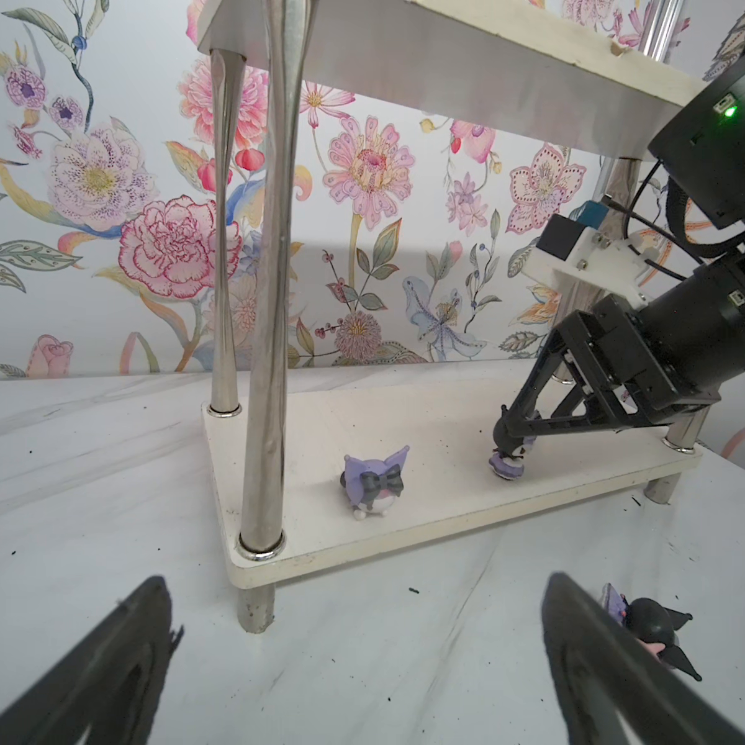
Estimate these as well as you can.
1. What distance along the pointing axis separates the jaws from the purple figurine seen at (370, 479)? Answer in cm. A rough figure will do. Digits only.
15
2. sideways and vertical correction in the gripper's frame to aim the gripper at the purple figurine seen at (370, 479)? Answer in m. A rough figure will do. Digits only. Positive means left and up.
-0.01, -0.10
